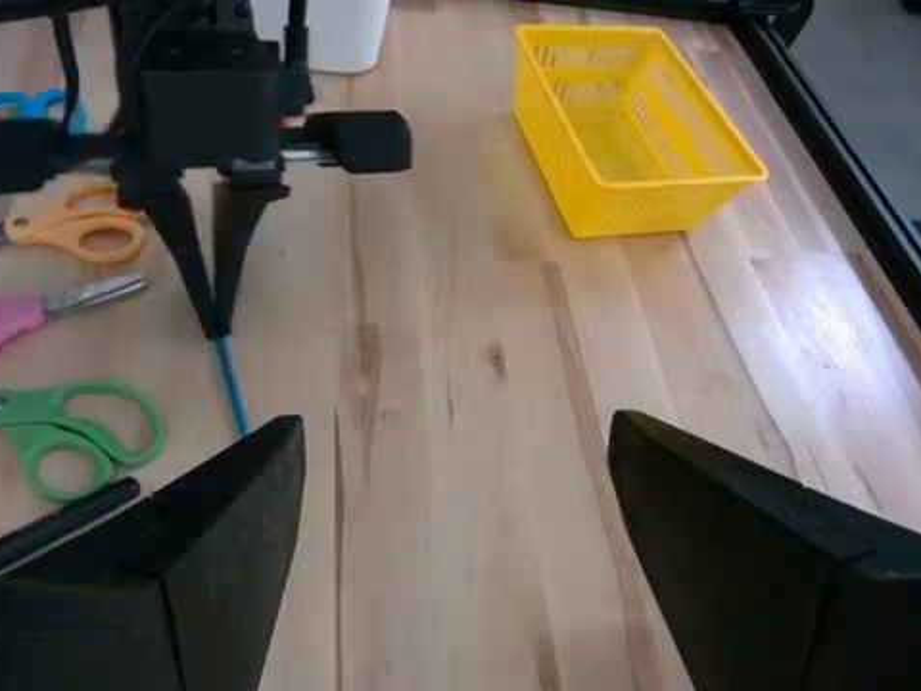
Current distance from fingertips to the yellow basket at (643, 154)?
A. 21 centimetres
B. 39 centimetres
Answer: B. 39 centimetres
